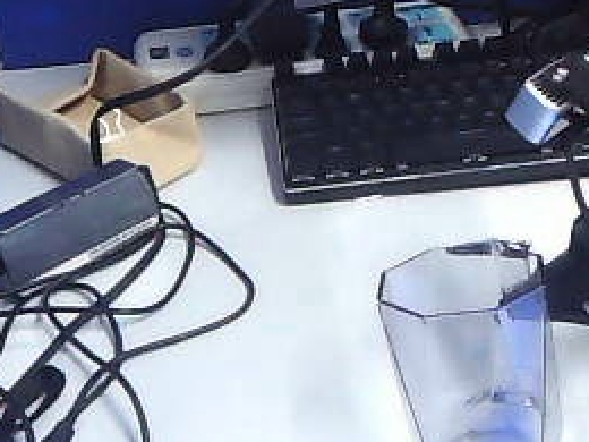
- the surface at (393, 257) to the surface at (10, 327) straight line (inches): 9.6
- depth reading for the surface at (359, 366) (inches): 23.3
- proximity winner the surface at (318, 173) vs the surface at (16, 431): surface at (16, 431)
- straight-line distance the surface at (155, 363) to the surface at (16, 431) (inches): 3.5
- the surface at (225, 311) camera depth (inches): 24.9
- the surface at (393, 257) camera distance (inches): 26.3
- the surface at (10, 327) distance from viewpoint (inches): 24.6
